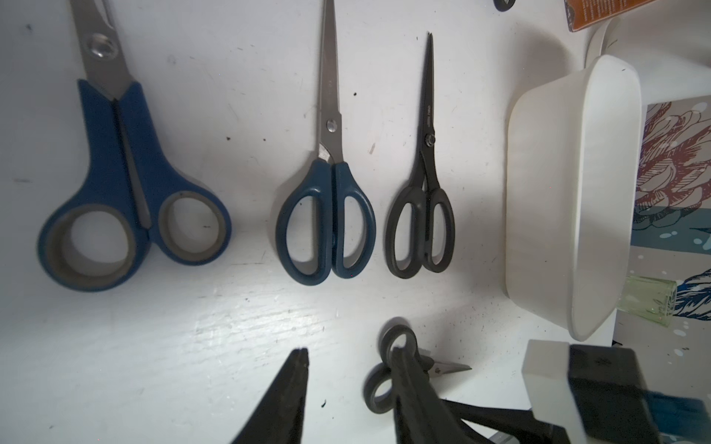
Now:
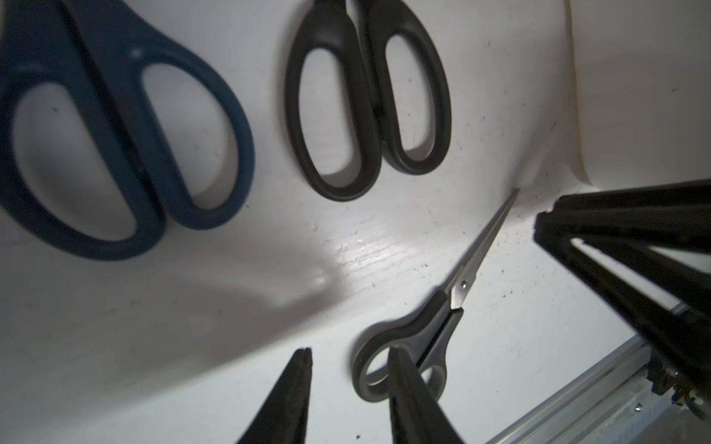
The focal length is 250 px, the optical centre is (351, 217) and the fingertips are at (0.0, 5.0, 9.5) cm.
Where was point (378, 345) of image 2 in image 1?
[380, 378]
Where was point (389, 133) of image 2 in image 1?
[428, 248]
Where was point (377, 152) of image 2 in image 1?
[422, 257]
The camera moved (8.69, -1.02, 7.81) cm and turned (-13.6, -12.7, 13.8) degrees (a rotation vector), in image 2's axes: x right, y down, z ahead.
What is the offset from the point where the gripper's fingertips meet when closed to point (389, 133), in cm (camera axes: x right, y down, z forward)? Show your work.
Match in image 1: (428, 248)
Lens distortion: small
With the camera's turn undone = (428, 248) rotated by (13.6, 12.7, -13.8) degrees = (493, 160)
Parallax in x = 493 - 389 = 104 px
Pixels from centre = 493 - 351 = 142 px
Depth = (focal length * move right - pixels from centre * move ahead) / parallax = (250 * 8.69 - 142 * 7.81) / 104 = (2172.5 - 1109.02) / 104 = 1063.48 / 104 = 10.2 cm
Right of the camera ~ 1.5 cm
Down from the camera ~ -3.2 cm
Offset = (right, down, depth) - fingertips = (1.5, -3.2, 10.2) - (0.0, 5.0, 9.5) = (1.5, -8.2, 0.7) cm
Between the fingers? no
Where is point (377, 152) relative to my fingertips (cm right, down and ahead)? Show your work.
Match in image 1: (422, 257)
Lens distortion: small
With the camera's turn undone = (422, 257) rotated by (13.6, 12.7, -13.8) degrees = (488, 172)
Parallax in x = 488 - 377 = 111 px
Pixels from centre = 488 - 351 = 137 px
Depth = (focal length * move right - pixels from centre * move ahead) / parallax = (250 * 8.69 - 137 * 7.81) / 111 = (2172.5 - 1069.97) / 111 = 1102.53 / 111 = 9.9 cm
Right of the camera ~ 1.0 cm
Down from the camera ~ -2.4 cm
Offset = (right, down, depth) - fingertips = (1.0, -2.4, 9.9) - (0.0, 5.0, 9.5) = (1.0, -7.4, 0.4) cm
Between the fingers? no
